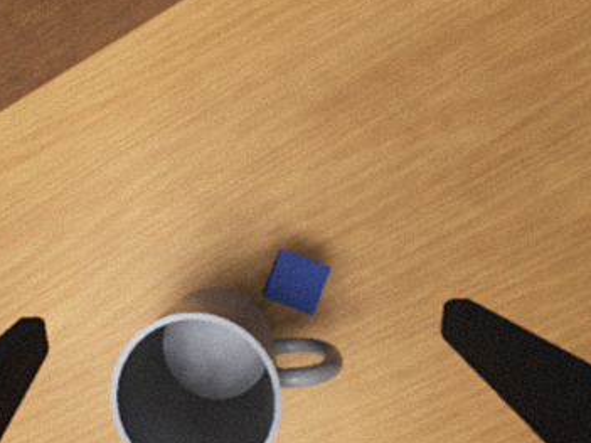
(1) distance from camera to the mug seen at (209, 388) in centimeters?
Solution: 30.3 centimetres
(2) Where along the depth axis is the cube seen at (297, 282), counting from the camera in centimeters?
Solution: 28.3 centimetres
(3) Give the 3D distance separating the spot at (383, 354) and the mug seen at (209, 388). Measure in centimeters.
Solution: 12.3 centimetres
(4) Where along the depth axis is the spot at (172, 248), counting from the camera in centimeters?
Solution: 30.9 centimetres
(5) How far is the spot at (559, 223) from where the picture was taken in centimeters?
Solution: 33.3 centimetres
(6) Work out how far the spot at (576, 265) is from the camera's viewpoint. Measure in centimeters.
Solution: 33.3 centimetres
(7) How far does the camera sit from the spot at (458, 88) in centimeters?
Solution: 33.1 centimetres
(8) Could you work out the distance between the cube seen at (297, 282) and the spot at (458, 88) in centimeters?
Solution: 17.4 centimetres
